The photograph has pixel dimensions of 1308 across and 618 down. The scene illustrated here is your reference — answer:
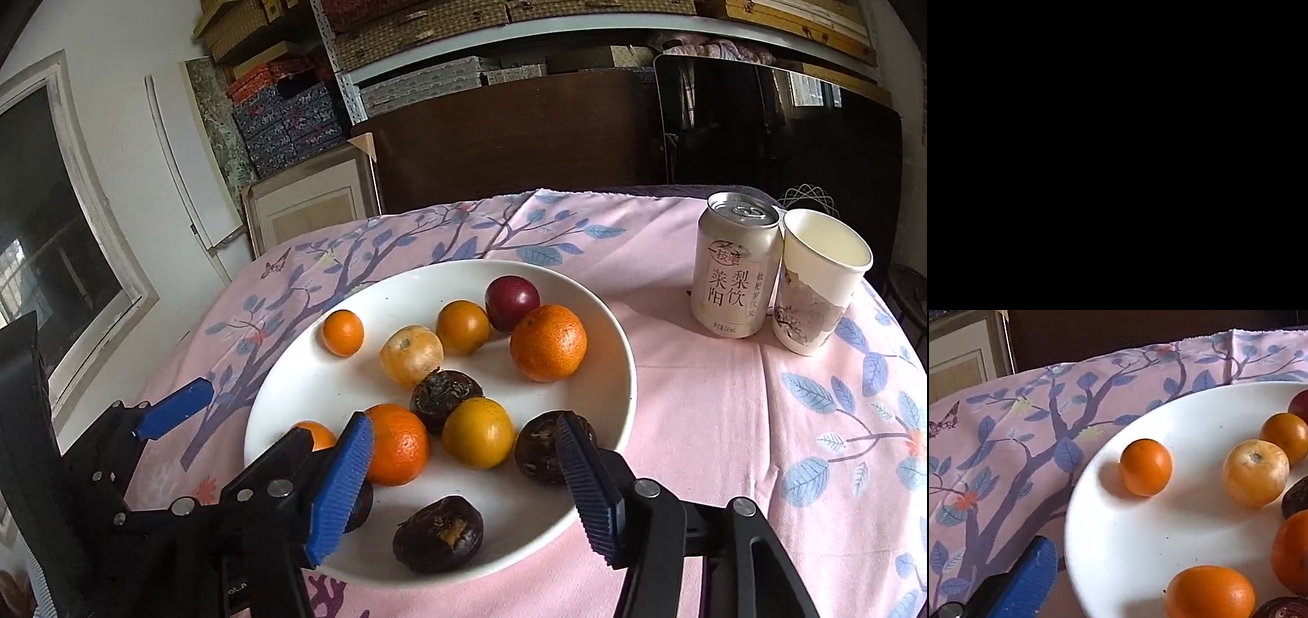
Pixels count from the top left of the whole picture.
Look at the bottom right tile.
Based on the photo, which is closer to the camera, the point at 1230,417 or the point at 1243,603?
the point at 1243,603

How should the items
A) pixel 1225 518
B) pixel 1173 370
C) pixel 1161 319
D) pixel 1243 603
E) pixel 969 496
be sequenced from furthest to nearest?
1. pixel 1161 319
2. pixel 1173 370
3. pixel 969 496
4. pixel 1225 518
5. pixel 1243 603

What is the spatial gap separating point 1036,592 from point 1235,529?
138 millimetres

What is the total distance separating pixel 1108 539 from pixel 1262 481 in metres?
0.097

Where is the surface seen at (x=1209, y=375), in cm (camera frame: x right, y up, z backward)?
(9.6, 9.4, -35.9)

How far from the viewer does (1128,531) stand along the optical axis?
0.217 m

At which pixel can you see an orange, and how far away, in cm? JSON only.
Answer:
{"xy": [1209, 603], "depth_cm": 13.7}

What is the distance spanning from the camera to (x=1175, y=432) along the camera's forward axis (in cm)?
26.9

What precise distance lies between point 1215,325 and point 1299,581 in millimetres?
966

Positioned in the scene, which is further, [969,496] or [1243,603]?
[969,496]

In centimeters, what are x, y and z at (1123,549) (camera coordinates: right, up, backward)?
(0.2, -5.0, -20.5)

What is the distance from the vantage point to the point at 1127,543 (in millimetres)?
209

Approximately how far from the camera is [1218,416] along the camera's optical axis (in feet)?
0.904

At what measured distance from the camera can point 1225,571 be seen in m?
0.147

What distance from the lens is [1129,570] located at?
19.3cm

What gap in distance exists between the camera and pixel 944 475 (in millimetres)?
342

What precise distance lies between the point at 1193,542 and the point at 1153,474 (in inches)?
1.94

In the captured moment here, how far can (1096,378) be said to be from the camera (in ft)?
1.370

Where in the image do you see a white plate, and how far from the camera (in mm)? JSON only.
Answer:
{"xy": [1101, 517], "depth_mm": 216}
